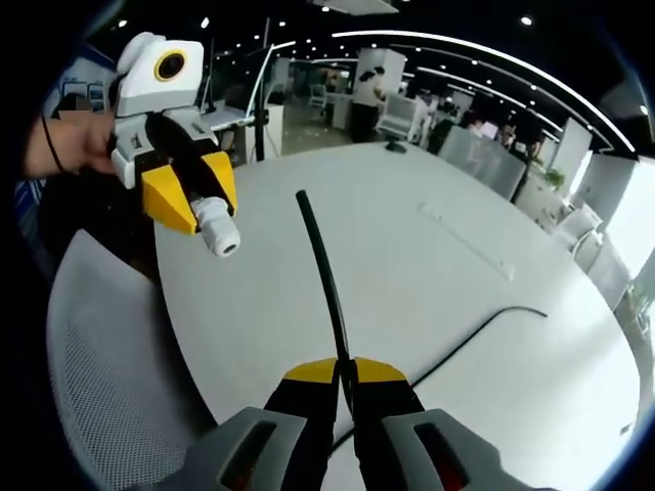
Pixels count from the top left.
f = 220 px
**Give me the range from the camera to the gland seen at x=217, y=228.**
98 mm

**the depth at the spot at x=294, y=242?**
380 mm

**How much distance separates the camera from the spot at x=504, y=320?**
305 mm

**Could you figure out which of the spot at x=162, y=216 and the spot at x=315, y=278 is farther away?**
the spot at x=315, y=278

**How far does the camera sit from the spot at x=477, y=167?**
844 mm

